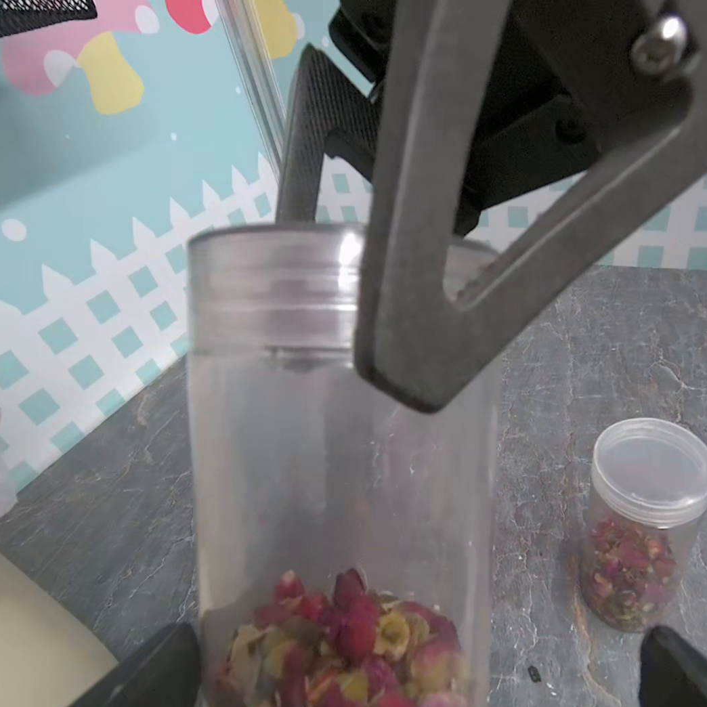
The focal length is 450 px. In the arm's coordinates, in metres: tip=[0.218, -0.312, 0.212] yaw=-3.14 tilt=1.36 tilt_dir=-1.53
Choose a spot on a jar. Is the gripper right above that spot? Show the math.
Jar: at (651, 464)
Spot straight below the gripper: below the image
Offset right in the image ≈ 0.101 m
Offset up in the image ≈ 0.112 m
Image right, in the arm's axes = (cos(yaw), sin(yaw)) = (cos(-3.14), sin(-3.14)) = (-1.000, -0.002)
Image up, in the arm's axes = (-sin(yaw), cos(yaw)) = (0.002, -1.000)
Move = offset right · image right + offset up · image up = 0.101 · (-1.000, -0.002) + 0.112 · (0.002, -1.000) = (-0.101, -0.112) m
New position = tip + move = (0.218, -0.312) + (-0.101, -0.112) = (0.117, -0.424) m
Length of the move = √((-0.101)² + (-0.112)²) = 0.151 m
Lined up (within 0.02 m)? 0.151 ≥ 0.02, so no
